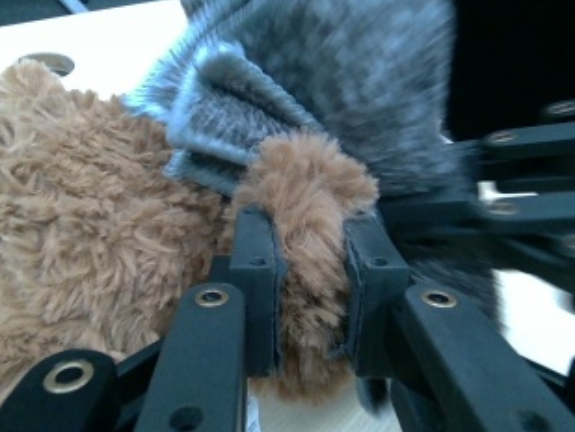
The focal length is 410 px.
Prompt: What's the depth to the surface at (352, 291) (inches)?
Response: About 3 inches

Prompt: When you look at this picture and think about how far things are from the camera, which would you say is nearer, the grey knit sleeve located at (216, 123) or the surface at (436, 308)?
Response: The surface at (436, 308)

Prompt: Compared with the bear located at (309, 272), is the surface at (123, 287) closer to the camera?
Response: No

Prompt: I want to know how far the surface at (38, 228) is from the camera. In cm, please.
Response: About 11 centimeters

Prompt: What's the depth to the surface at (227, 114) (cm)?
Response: About 12 centimeters

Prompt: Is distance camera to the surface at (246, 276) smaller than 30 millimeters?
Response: No

